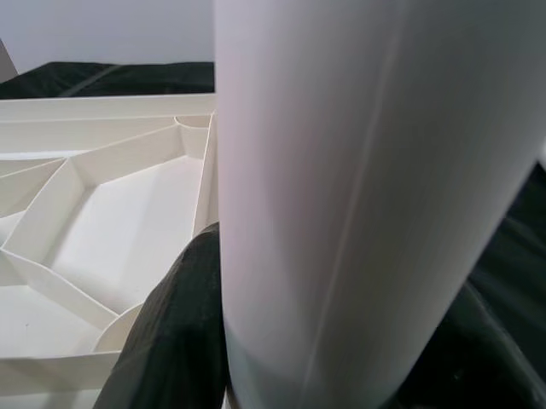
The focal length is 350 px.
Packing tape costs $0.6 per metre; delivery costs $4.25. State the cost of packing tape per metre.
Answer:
$0.6 per metre
Which has more distance from the camera: the spot at pixel (180, 152) or the tube seen at (340, 171)? Answer in a sentence.
Answer:
The spot at pixel (180, 152) is the more distant one.
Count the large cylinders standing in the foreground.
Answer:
There is one large cylinder in the foreground.
How far is the spot at pixel (526, 363) from where the picture was taken? Give it in cm. Tell me briefly.
Answer:
Roughly 6.0 cm.
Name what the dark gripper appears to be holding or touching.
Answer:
a white tube
Taking depth into account, what's the distance between the spot at pixel (543, 249) and the tube seen at (340, 171)? Give it in cm. Tell me briefly.
Answer:
Just about 26.2 cm.
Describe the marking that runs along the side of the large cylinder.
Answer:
a faint lengthwise line
the spot at pixel (543, 249) further from lens than the spot at pixel (82, 157)
Yes or no?
Answer:
No
